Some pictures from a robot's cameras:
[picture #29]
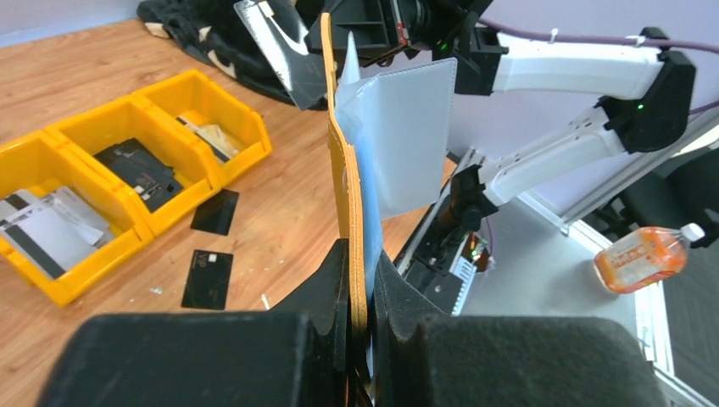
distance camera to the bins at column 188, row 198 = 507 mm.
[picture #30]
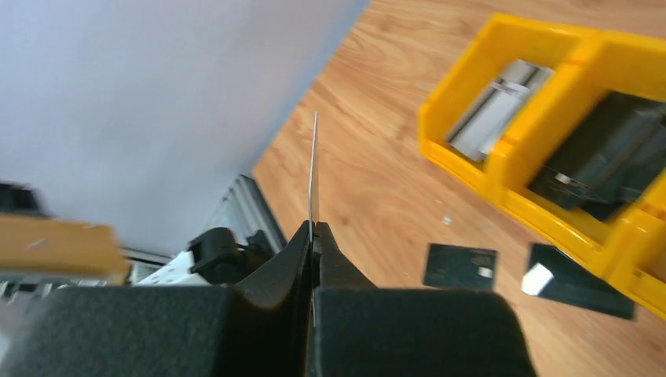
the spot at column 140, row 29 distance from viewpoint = 603 mm.
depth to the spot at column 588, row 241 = 279 mm.
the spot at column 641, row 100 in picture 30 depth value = 310 mm.
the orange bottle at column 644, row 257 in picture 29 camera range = 728 mm.
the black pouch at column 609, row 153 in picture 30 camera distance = 311 mm.
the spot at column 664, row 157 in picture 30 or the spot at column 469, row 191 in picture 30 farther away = The spot at column 469, row 191 in picture 30.
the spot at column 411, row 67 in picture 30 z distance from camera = 561 mm.
